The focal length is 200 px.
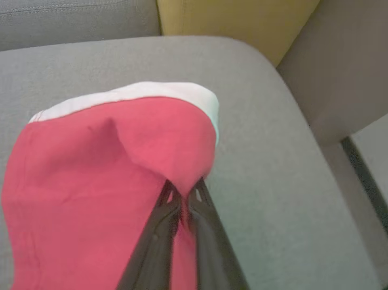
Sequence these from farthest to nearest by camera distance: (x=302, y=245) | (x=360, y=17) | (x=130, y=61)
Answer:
(x=360, y=17), (x=130, y=61), (x=302, y=245)

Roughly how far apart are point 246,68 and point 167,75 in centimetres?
11.5

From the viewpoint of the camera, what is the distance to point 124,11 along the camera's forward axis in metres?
0.406

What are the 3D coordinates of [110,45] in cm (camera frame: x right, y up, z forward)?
(-12.0, 14.3, 28.7)

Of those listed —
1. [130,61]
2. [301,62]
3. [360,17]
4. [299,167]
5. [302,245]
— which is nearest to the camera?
[302,245]

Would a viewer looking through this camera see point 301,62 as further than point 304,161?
Yes

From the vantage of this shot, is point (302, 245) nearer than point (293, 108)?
Yes

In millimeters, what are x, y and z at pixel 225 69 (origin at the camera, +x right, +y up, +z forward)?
(44, 104, 285)

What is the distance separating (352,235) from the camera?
0.200 m

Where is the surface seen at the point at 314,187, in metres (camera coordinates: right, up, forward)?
(0.130, -0.047, 0.218)

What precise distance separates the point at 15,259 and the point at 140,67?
241 millimetres

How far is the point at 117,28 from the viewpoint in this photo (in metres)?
0.413

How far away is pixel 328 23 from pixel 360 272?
18.81 inches

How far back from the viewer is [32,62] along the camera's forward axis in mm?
250

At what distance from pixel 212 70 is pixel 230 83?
33 mm

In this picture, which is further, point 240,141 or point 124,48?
point 124,48

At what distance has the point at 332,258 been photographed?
0.185m

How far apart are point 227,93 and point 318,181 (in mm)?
148

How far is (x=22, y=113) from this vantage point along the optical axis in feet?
0.675

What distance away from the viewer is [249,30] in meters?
0.419

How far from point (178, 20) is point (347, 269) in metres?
0.472

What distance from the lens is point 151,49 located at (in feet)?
0.951

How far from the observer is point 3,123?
0.642 ft
